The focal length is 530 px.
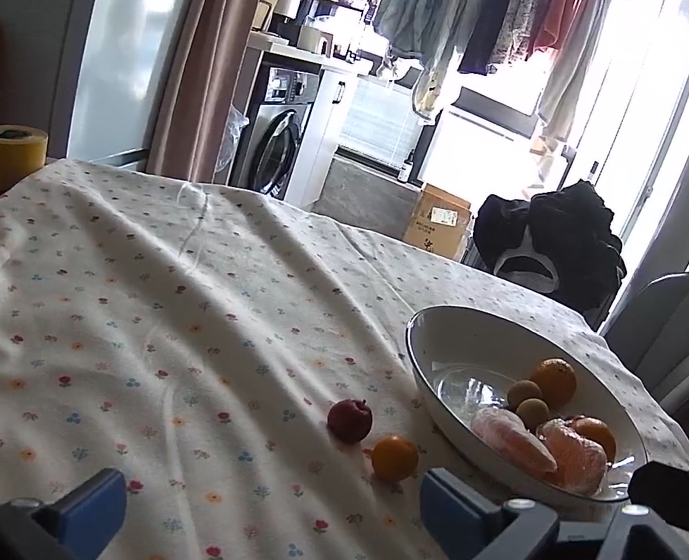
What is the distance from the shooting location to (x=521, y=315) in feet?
1.906

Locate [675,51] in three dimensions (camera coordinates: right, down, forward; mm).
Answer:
(1311, -926, 1598)

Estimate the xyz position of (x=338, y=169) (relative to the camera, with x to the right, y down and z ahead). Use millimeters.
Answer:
(-23, -634, 2952)

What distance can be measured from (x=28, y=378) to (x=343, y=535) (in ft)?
0.590

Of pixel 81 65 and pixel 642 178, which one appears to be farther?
pixel 642 178

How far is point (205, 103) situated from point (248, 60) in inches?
16.34

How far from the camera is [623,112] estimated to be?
2049 millimetres

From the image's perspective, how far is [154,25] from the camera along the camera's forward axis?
1.024 metres

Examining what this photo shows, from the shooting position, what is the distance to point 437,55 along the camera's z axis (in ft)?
6.715

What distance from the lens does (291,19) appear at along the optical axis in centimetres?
218.7

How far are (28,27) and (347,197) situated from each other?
224.6cm

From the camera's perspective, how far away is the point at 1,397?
21.6 centimetres

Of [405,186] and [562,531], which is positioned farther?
[405,186]

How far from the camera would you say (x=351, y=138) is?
116.79 inches

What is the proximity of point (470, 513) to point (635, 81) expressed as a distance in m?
2.454

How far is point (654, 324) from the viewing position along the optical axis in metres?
1.123

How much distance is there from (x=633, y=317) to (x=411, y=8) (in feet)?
5.081

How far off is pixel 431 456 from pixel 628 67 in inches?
91.85

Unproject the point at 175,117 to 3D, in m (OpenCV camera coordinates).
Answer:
(-0.409, -0.418, 1.225)

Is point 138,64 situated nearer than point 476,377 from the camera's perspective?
No

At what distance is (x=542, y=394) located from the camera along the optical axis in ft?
1.274

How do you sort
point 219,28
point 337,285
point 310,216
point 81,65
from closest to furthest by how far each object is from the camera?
point 337,285 < point 310,216 < point 81,65 < point 219,28

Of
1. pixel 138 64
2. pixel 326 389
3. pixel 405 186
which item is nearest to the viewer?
pixel 326 389
